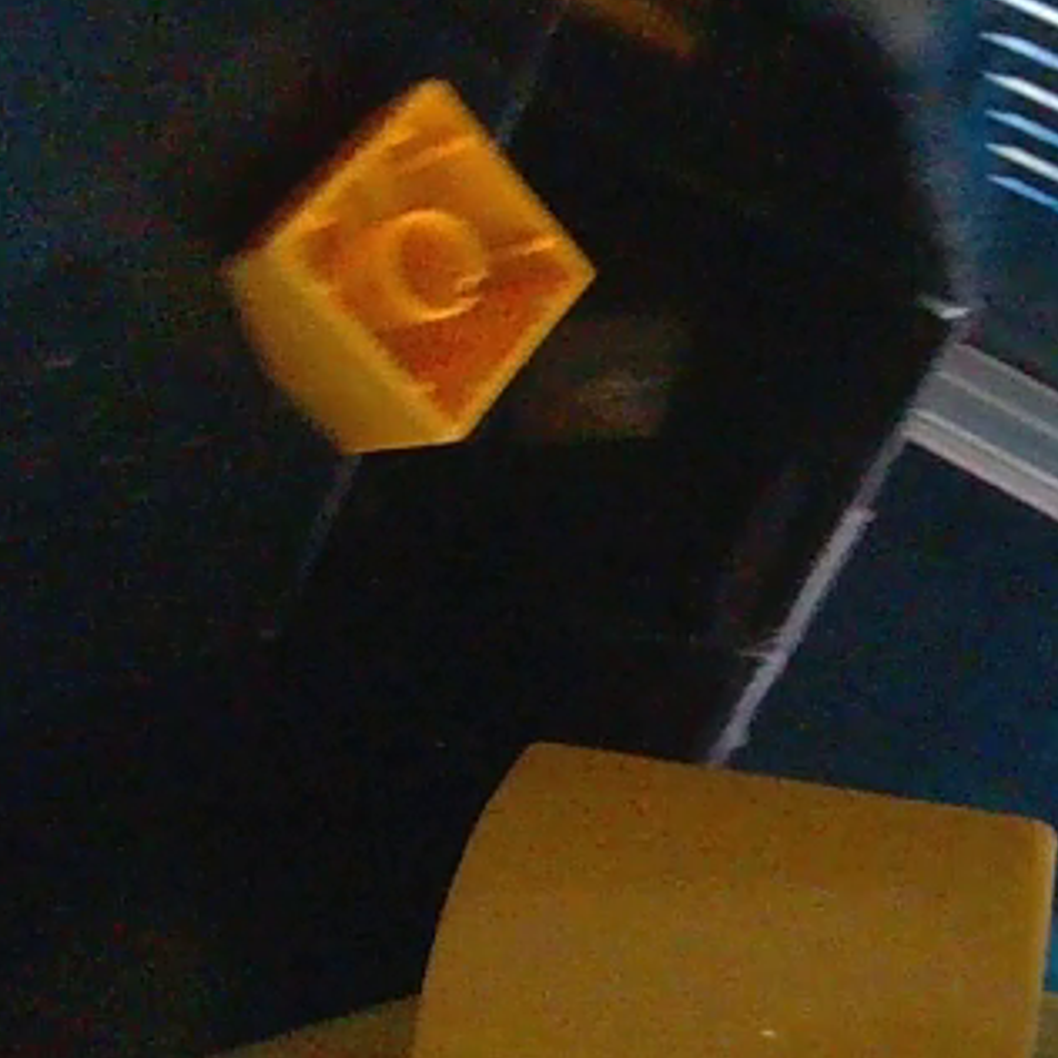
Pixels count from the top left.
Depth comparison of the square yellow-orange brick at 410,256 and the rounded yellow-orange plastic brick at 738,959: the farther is the square yellow-orange brick.
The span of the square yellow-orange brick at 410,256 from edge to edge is 4.0 centimetres.
